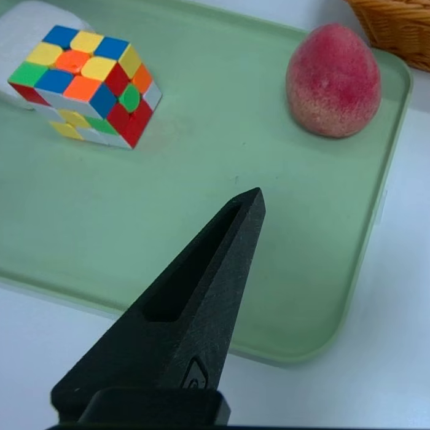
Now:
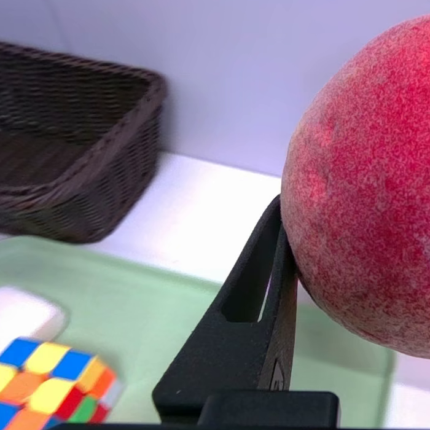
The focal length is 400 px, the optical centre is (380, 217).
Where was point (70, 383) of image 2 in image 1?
[113, 61]
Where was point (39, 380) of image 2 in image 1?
[85, 57]
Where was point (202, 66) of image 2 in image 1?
out of view
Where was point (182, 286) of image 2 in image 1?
[202, 20]
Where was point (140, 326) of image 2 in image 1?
[168, 51]
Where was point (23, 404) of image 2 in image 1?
[77, 73]
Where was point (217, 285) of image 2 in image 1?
[237, 17]
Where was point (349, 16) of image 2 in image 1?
out of view
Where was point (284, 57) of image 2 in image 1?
out of view
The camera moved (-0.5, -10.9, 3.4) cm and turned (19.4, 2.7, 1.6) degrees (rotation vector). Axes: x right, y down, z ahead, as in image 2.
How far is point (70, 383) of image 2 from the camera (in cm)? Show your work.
In image 1: (113, 61)
Lens distortion: small
With the camera's turn undone = (113, 61) rotated by (-19.4, -2.7, -1.6) degrees = (102, 208)
Parallax in y = 208 − 383 = -175 px
Pixels from centre = 208 − 217 = -9 px
Depth = (focal length × move down − pixels from centre × move ahead) / parallax = (400 × (-10.9) − (-9) × 3.4) / (-175) = (-4360 − (-30.6)) / (-175) = -4329.4 / (-175) = 24.7 cm
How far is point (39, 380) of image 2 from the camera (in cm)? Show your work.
In image 1: (85, 57)
Lens distortion: small
With the camera's turn undone = (85, 57) rotated by (-19.4, -2.7, -1.6) degrees = (75, 205)
Parallax in y = 205 − 380 = -175 px
Pixels from centre = 205 − 217 = -12 px
Depth = (focal length × move down − pixels from centre × move ahead) / parallax = (400 × (-10.9) − (-12) × 3.4) / (-175) = (-4360 − (-40.8)) / (-175) = -4319.2 / (-175) = 24.7 cm
